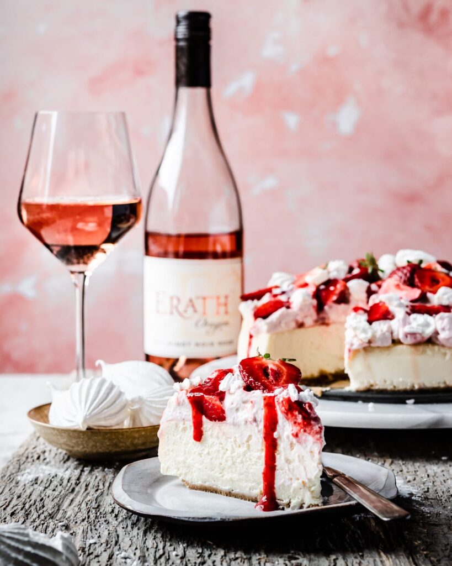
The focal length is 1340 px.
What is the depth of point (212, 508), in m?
0.767
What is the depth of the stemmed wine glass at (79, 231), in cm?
95.2
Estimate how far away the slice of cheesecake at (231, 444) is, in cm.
77.5
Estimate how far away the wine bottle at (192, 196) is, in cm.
109.3
